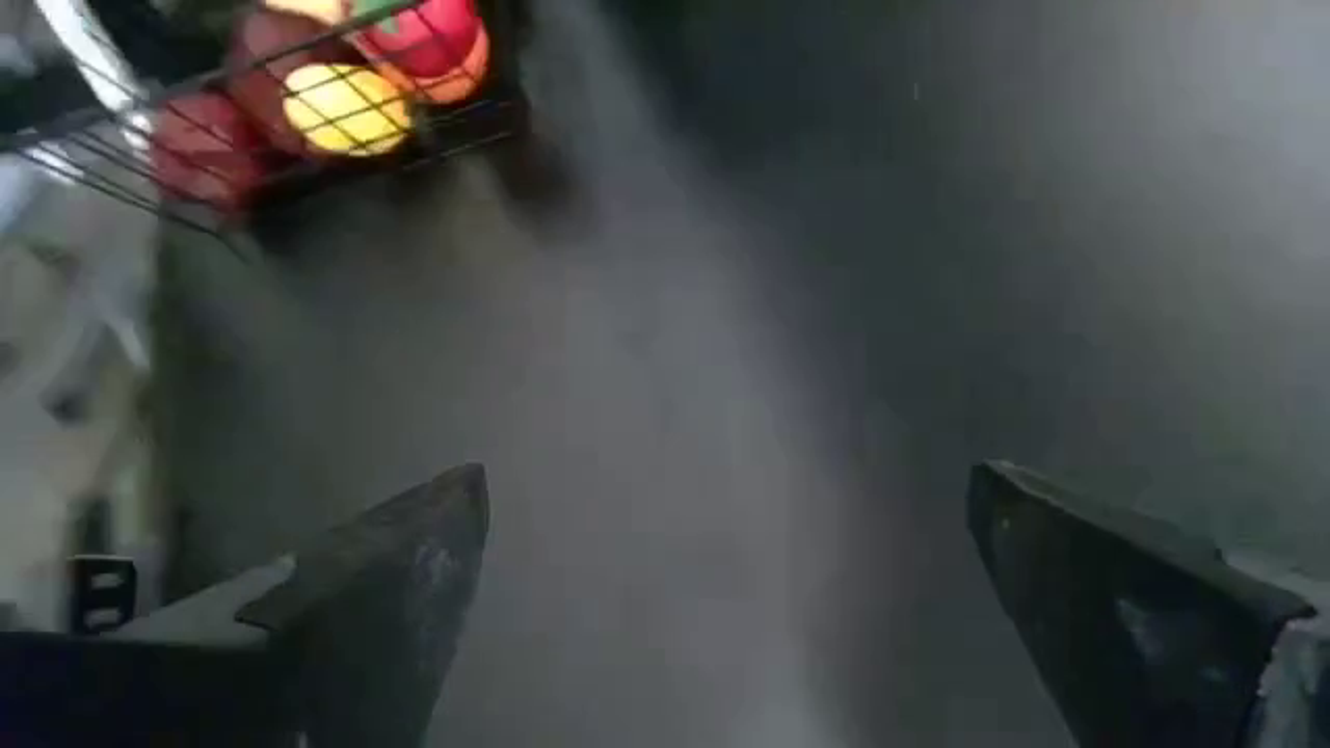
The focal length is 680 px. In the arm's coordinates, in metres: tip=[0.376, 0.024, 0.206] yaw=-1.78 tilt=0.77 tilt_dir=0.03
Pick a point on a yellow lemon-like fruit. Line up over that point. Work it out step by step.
Yellow lemon-like fruit: pixel (343, 104)
Spot straight below the gripper: (805, 589)
Error right in the picture: about -0.241 m
Error up in the picture: about 0.267 m
Picture right, in the arm's axes = (cos(yaw), sin(yaw)) = (cos(-1.78), sin(-1.78)) = (-0.208, -0.978)
Picture up, in the arm's axes = (-sin(yaw), cos(yaw)) = (0.978, -0.208)
Move = error right * picture right + error up * picture up = -0.241 * (-0.208, -0.978) + 0.267 * (0.978, -0.208) = (0.311, 0.180) m
New position = tip + move = (0.376, 0.024) + (0.311, 0.180) = (0.687, 0.204) m
Length of the move = sqrt(0.311^2 + 0.180^2) = 0.359 m
Lined up already (within 0.02 m)? 0.359 >= 0.02, so no
